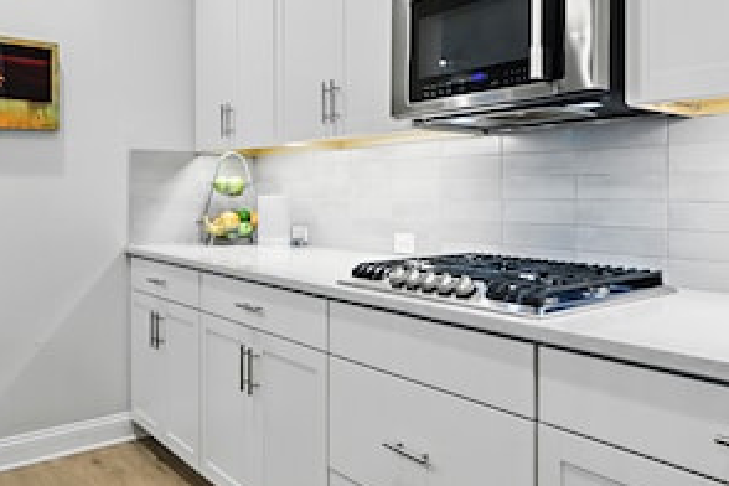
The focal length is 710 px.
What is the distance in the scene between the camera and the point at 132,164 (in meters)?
3.60

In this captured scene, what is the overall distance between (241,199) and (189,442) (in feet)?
4.43

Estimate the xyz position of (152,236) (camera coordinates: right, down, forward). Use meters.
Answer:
(-1.01, -0.04, 3.69)

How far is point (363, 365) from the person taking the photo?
1898 millimetres

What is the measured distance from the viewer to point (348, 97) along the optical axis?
2.55 m

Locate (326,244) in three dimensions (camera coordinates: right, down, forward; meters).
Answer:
(-0.15, 0.00, 3.30)

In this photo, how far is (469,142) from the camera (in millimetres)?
2471

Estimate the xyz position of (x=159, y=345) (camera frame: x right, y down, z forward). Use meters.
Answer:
(-0.85, 0.44, 3.26)

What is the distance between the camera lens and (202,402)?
2860mm

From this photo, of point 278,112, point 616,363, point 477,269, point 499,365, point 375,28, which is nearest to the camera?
point 616,363

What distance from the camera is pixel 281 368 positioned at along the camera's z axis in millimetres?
2295

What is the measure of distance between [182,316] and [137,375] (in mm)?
682

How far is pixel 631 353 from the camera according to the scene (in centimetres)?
118

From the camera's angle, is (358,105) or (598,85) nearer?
(598,85)

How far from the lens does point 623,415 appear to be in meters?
1.21

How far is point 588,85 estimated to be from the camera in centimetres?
156

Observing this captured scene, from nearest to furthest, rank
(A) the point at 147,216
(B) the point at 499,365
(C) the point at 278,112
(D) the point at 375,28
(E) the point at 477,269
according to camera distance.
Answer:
(B) the point at 499,365
(E) the point at 477,269
(D) the point at 375,28
(C) the point at 278,112
(A) the point at 147,216

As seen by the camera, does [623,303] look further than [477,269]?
No

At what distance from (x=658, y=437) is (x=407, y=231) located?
171 centimetres

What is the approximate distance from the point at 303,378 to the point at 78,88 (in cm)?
202

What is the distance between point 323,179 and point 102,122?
3.53 feet

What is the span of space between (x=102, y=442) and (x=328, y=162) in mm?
1685

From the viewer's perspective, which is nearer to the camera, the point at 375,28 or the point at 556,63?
the point at 556,63
